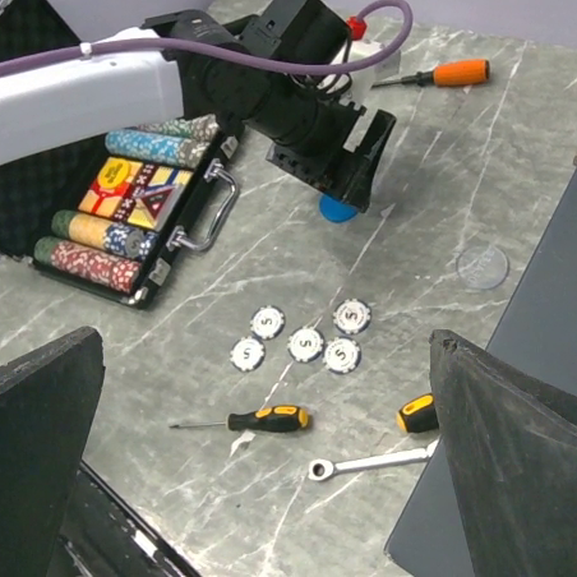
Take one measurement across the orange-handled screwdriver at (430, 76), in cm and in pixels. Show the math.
True span ≈ 14.6 cm
Endpoints: (374, 84), (489, 69)
Apparent span = √((489 - 374)² + (84 - 69)²) = 116 px
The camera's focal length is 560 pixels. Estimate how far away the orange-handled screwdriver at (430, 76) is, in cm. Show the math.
Depth = focal length · true span / apparent span = 560 · 14.6 / 116 = 70.5 cm
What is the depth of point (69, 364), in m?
0.125
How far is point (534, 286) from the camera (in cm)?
22.1
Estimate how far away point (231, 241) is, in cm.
69.3
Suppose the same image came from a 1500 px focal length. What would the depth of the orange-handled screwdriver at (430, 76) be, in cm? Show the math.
Depth = focal length · true span / apparent span = 1500 · 14.6 / 116 = 188.8 cm
